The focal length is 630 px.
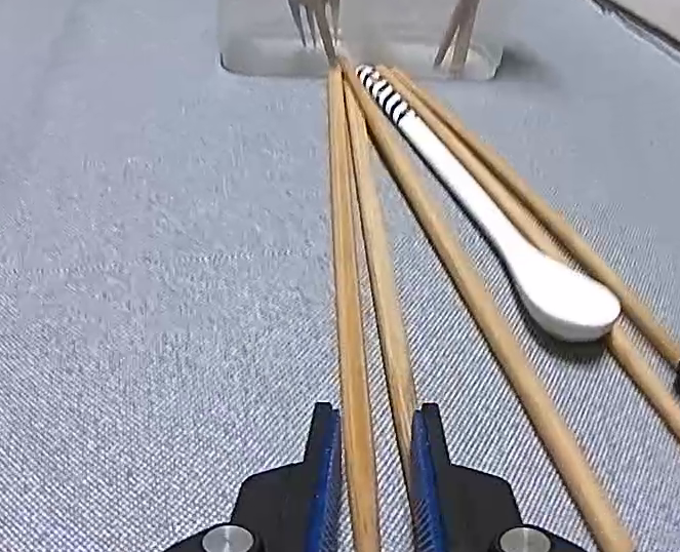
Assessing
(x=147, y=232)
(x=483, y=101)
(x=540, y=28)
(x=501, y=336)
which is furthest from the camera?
(x=540, y=28)

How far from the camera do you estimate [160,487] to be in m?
0.123

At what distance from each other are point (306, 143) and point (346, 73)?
0.061 metres

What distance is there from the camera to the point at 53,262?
173 millimetres

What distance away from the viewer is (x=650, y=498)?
0.419 feet

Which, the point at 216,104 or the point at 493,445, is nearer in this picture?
the point at 493,445

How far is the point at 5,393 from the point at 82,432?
2.4cm

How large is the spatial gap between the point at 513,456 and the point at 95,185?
0.519 feet

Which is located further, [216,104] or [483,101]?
[483,101]

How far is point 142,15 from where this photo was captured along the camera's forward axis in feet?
1.110

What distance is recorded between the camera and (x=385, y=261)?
181 millimetres

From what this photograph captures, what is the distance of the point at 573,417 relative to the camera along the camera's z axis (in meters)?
0.147

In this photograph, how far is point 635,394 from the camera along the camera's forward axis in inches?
6.01

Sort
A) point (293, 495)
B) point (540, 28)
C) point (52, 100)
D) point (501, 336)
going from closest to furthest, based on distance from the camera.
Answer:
point (293, 495)
point (501, 336)
point (52, 100)
point (540, 28)

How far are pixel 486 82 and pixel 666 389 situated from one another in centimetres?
19.6

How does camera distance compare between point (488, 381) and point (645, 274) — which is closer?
point (488, 381)

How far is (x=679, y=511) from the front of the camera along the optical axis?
0.409 ft

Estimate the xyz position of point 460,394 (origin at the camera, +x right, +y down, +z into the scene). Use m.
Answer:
(0.029, 0.029, 0.150)

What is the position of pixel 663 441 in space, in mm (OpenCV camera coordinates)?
(81, 42, 140)

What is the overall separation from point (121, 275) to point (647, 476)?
0.149m

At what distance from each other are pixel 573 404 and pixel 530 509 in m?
0.035

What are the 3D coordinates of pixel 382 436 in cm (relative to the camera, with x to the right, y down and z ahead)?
(0.9, 3.6, 13.9)

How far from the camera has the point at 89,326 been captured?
6.12 inches
